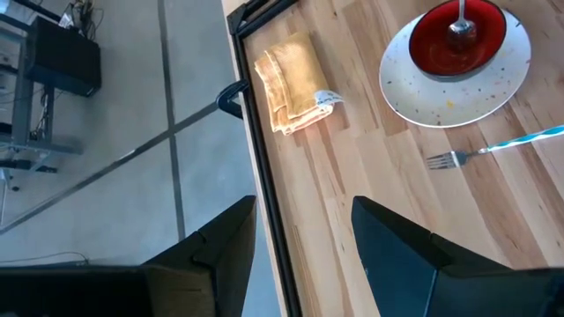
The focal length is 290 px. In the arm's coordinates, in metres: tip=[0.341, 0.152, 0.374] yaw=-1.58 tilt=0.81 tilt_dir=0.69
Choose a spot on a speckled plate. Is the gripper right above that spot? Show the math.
Speckled plate: at (435, 104)
Where the gripper would land: (439, 224)
Error right in the picture: about 0.017 m
Error up in the picture: about 0.186 m
Picture right, in the arm's axes = (cos(yaw), sin(yaw)) = (cos(-1.58), sin(-1.58)) = (-0.009, -1.000)
Picture up, in the arm's axes = (-sin(yaw), cos(yaw)) = (1.000, -0.009)
Move = error right * picture right + error up * picture up = 0.017 * (-0.009, -1.000) + 0.186 * (1.000, -0.009) = (0.186, -0.019) m
Target = tip + move = (0.341, 0.152) + (0.186, -0.019) = (0.527, 0.133) m
Distance to move = sqrt(0.186^2 + (-0.019)^2) = 0.187 m
Lined up (within 0.02 m)? 0.187 >= 0.02, so no
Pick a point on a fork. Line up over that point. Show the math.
Fork: at (451, 159)
Where the gripper would land: (439, 224)
Error right in the picture: about 0.028 m
Error up in the picture: about 0.095 m
Picture right, in the arm's axes = (cos(yaw), sin(yaw)) = (cos(-1.58), sin(-1.58)) = (-0.009, -1.000)
Picture up, in the arm's axes = (-sin(yaw), cos(yaw)) = (1.000, -0.009)
Move = error right * picture right + error up * picture up = 0.028 * (-0.009, -1.000) + 0.095 * (1.000, -0.009) = (0.095, -0.029) m
Target = tip + move = (0.341, 0.152) + (0.095, -0.029) = (0.436, 0.123) m
Distance to move = sqrt(0.095^2 + (-0.029)^2) = 0.099 m
Already lined up (within 0.02 m)? 0.099 >= 0.02, so no
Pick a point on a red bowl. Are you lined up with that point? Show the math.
Red bowl: at (441, 62)
Where the gripper would land: (439, 224)
Error right in the picture: about 0.036 m
Error up in the picture: about 0.233 m
Picture right, in the arm's axes = (cos(yaw), sin(yaw)) = (cos(-1.58), sin(-1.58)) = (-0.009, -1.000)
Picture up, in the arm's axes = (-sin(yaw), cos(yaw)) = (1.000, -0.009)
Move = error right * picture right + error up * picture up = 0.036 * (-0.009, -1.000) + 0.233 * (1.000, -0.009) = (0.233, -0.038) m
Target = tip + move = (0.341, 0.152) + (0.233, -0.038) = (0.574, 0.114) m
Distance to move = sqrt(0.233^2 + (-0.038)^2) = 0.236 m
Lined up (within 0.02 m)? 0.236 >= 0.02, so no
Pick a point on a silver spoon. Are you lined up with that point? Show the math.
Silver spoon: at (461, 35)
Where the gripper would land: (439, 224)
Error right in the picture: about 0.065 m
Error up in the picture: about 0.265 m
Picture right, in the arm's axes = (cos(yaw), sin(yaw)) = (cos(-1.58), sin(-1.58)) = (-0.009, -1.000)
Picture up, in the arm's axes = (-sin(yaw), cos(yaw)) = (1.000, -0.009)
Move = error right * picture right + error up * picture up = 0.065 * (-0.009, -1.000) + 0.265 * (1.000, -0.009) = (0.264, -0.067) m
Target = tip + move = (0.341, 0.152) + (0.264, -0.067) = (0.605, 0.085) m
Distance to move = sqrt(0.264^2 + (-0.067)^2) = 0.272 m
Lined up (within 0.02 m)? 0.272 >= 0.02, so no
